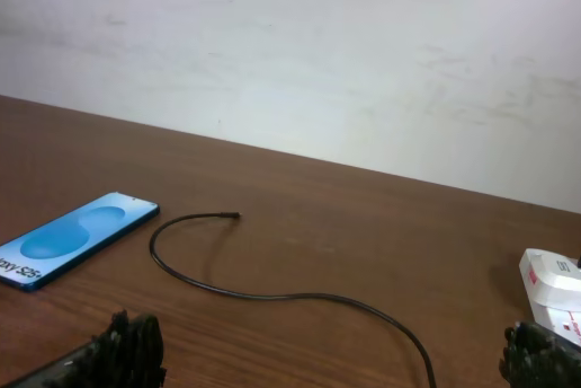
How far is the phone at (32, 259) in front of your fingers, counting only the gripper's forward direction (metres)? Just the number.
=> 0.207
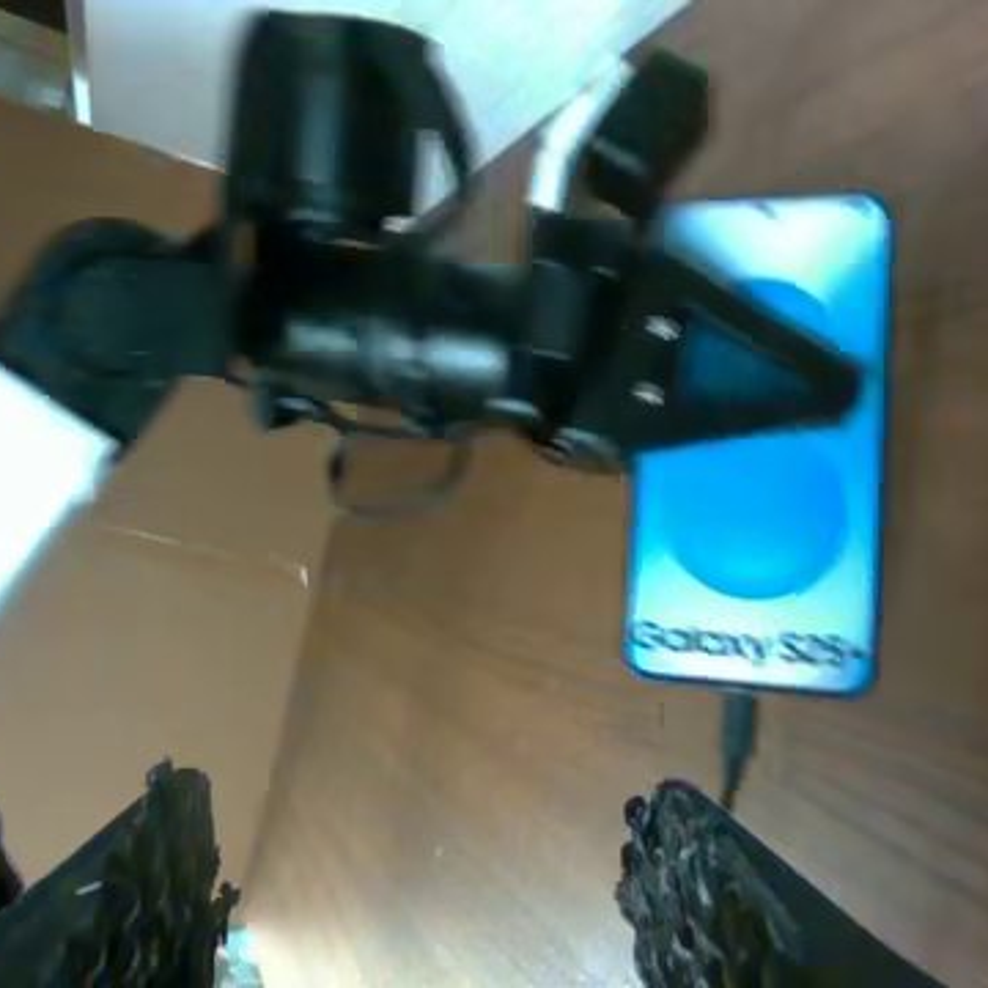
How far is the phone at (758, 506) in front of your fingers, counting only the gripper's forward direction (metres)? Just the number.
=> 0.183
